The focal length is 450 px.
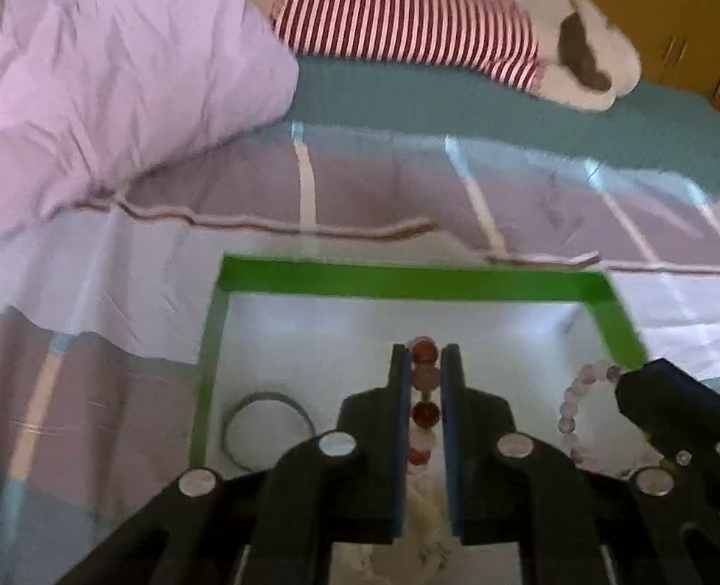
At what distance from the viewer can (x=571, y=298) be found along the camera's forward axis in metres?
0.318

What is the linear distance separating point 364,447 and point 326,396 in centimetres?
21.0

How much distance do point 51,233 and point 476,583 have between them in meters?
0.438

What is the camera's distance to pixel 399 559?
219 mm

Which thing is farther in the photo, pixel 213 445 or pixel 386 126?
pixel 386 126

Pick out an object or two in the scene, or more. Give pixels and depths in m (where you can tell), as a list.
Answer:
- thin grey ring (267,427)
- green-rimmed box (422,281): 0.299 m
- plaid sheet (54,306): 0.310 m

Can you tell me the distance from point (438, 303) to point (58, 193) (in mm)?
360

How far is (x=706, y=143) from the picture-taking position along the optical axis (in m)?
0.769

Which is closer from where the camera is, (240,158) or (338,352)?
(338,352)

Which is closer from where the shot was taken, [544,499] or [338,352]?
[544,499]

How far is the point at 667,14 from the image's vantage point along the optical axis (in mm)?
896

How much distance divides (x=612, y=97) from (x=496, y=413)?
0.874m

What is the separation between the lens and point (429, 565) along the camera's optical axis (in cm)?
21.7

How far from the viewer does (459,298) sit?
1.017 feet

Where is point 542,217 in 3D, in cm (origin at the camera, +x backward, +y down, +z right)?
(-46.8, -8.1, 20.2)

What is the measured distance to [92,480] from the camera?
229 millimetres

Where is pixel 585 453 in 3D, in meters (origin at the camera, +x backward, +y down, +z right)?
(-0.264, 0.113, 0.146)

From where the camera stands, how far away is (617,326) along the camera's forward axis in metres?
0.284
